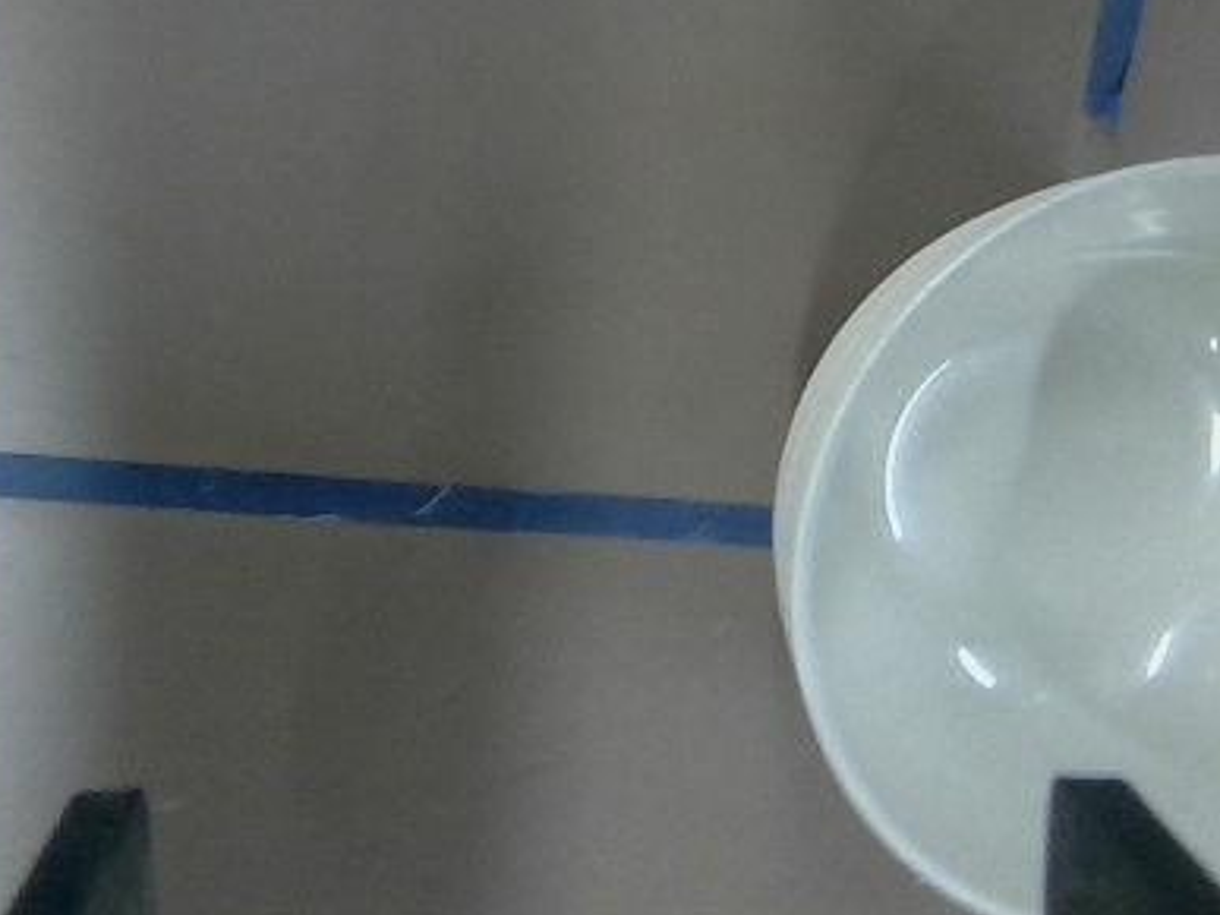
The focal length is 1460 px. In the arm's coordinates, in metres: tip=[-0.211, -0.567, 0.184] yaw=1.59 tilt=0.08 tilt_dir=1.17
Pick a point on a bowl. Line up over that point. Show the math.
Bowl: at (1130, 487)
Spot straight below the gripper: (476, 417)
Gap right in the image ~ 0.156 m
Gap up in the image ~ -0.020 m
Image right, in the arm's axes = (cos(yaw), sin(yaw)) = (cos(1.59), sin(1.59)) = (-0.019, 1.000)
Image up, in the arm's axes = (-sin(yaw), cos(yaw)) = (-1.000, -0.019)
Move = gap right * image right + gap up * image up = 0.156 * (-0.019, 1.000) + (-0.020) * (-1.000, -0.019) = (0.017, 0.156) m
Target = tip + move = (-0.211, -0.567) + (0.017, 0.156) = (-0.194, -0.411) m
Length of the move = sqrt(0.017**2 + 0.156**2) = 0.157 m
Lined up before the move (within 0.02 m)? 0.157 >= 0.02, so no
